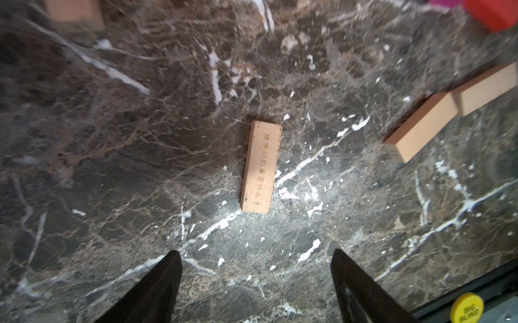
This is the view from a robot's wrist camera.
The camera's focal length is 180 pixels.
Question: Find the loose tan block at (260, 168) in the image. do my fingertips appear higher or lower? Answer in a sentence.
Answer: The fingertips are lower in the image.

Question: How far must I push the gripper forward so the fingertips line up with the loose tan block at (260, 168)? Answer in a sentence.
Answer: Measured along the approach axis, the fingertips are short of the loose tan block at (260, 168) by 0.073 meters.

